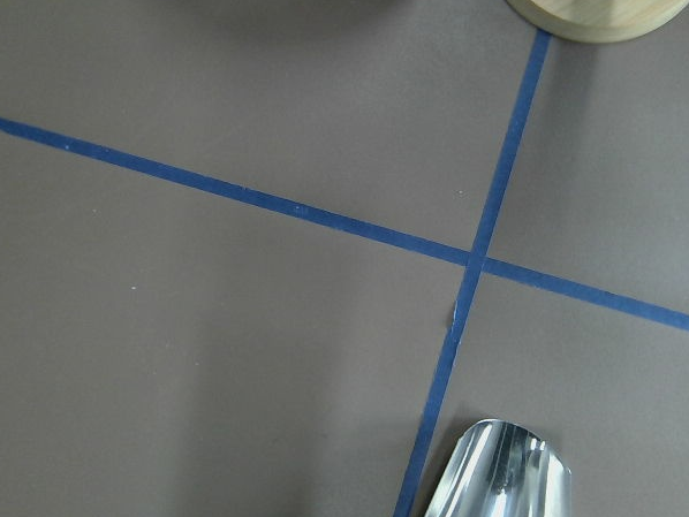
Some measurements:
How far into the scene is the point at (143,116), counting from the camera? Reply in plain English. 36.4 centimeters.
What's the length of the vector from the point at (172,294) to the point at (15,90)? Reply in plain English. Looks like 18.1 centimeters.
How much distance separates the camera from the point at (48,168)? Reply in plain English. Its depth is about 36.6 centimeters.
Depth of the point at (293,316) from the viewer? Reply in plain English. Somewhere near 35.4 centimeters.
